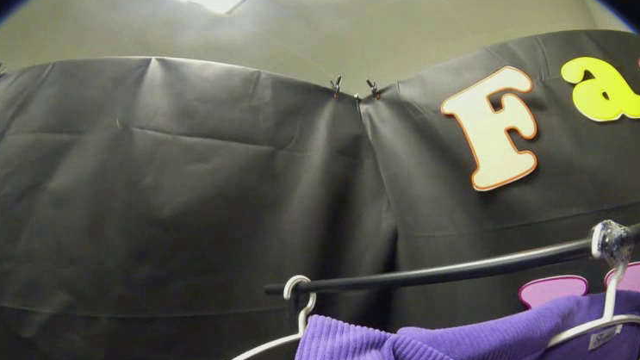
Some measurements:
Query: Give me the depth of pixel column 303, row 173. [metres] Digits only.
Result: 0.621
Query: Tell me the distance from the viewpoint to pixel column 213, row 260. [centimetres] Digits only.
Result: 40.9
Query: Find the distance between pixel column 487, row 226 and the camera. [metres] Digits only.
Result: 0.514
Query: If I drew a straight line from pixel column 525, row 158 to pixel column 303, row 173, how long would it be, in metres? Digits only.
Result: 0.500
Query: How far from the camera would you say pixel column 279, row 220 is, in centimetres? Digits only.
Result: 52.3
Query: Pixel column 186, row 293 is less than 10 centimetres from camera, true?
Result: no
